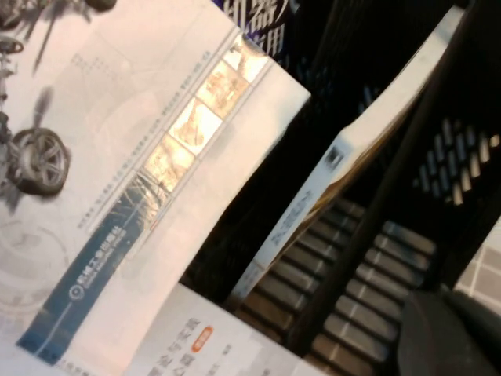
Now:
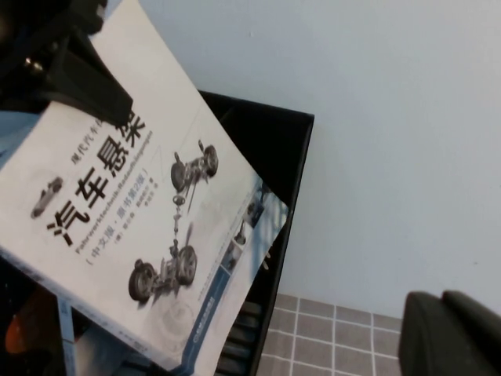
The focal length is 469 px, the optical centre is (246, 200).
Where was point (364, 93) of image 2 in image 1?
out of view
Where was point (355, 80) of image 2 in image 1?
out of view
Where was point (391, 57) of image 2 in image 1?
out of view
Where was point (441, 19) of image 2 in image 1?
out of view
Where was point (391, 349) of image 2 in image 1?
out of view
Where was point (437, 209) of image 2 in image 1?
out of view
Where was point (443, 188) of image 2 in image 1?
out of view
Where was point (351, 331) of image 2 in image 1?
out of view
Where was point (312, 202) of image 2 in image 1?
out of view
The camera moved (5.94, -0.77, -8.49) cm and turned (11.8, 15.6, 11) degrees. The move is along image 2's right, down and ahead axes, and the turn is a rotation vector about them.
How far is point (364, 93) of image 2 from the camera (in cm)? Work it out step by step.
Match in image 1: out of view, so can't triangulate
Estimated depth ≈ 47.0 cm
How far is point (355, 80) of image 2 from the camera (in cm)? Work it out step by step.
Match in image 1: out of view, so can't triangulate
Estimated depth ≈ 46.3 cm
